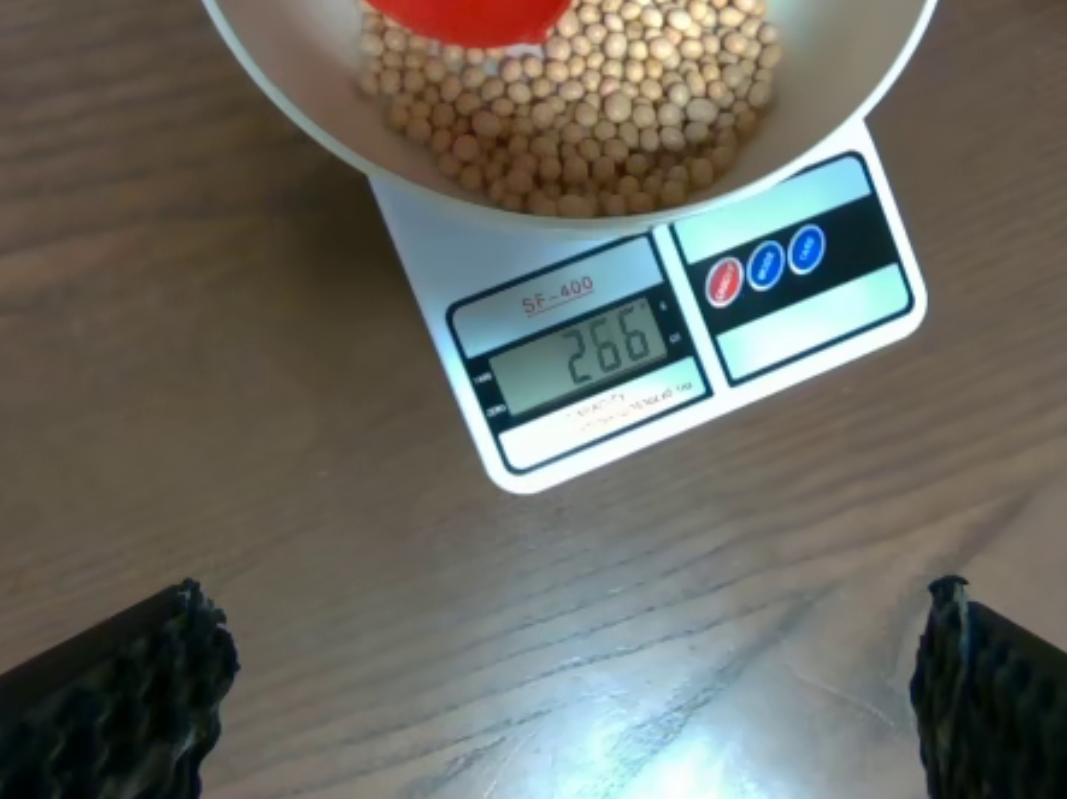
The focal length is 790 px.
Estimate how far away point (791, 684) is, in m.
0.255
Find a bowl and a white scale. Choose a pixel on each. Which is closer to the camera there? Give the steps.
Bowl: pixel (844, 78), depth ≈ 21.5 cm
White scale: pixel (617, 338), depth ≈ 24.2 cm
Compare the depths: 21.5 < 24.2
Closer: bowl
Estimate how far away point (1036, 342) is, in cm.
27.3
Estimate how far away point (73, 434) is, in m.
0.244
